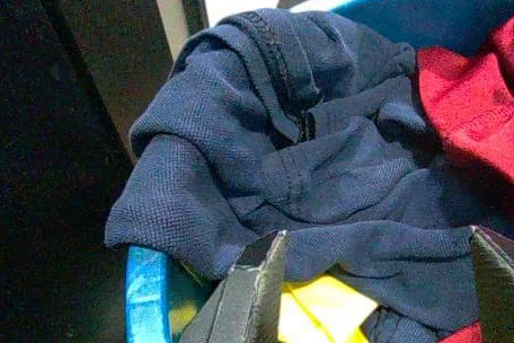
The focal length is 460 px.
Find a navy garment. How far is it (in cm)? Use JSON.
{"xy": [286, 123], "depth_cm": 22.7}
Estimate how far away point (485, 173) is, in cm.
19.9
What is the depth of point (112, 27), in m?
0.250
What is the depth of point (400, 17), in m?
0.248
